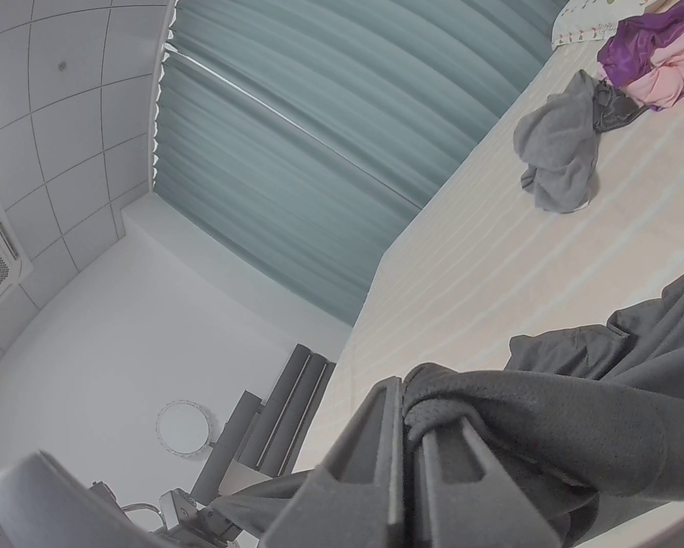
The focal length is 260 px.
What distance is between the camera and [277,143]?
5.951 feet

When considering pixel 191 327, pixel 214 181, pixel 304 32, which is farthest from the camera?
pixel 191 327

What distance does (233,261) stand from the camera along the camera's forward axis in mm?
2802

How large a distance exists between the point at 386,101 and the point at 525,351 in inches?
61.63

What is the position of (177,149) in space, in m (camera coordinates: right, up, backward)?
(-1.635, 1.123, -2.249)

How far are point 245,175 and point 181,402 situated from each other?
2085 mm

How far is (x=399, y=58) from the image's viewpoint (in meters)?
1.168

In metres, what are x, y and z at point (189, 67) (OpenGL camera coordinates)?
(-1.317, 1.562, -1.652)

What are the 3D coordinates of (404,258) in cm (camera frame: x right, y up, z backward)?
(27.8, 6.6, -115.9)

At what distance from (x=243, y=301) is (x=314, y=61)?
2.175 meters

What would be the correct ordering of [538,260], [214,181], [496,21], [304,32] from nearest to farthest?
[538,260], [496,21], [304,32], [214,181]

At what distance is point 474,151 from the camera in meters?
1.042

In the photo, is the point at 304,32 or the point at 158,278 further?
the point at 158,278

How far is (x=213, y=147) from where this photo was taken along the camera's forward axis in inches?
81.29

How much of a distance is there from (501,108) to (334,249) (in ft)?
5.425

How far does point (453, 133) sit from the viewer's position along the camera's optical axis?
132.0cm

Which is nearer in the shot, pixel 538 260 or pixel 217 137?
pixel 538 260

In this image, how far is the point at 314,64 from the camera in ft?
4.458

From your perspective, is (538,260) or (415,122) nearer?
(538,260)

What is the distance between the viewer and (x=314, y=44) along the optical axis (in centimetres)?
127.5

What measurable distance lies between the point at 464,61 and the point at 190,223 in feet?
9.740

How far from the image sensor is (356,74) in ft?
4.305

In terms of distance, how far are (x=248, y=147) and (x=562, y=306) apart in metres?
2.207
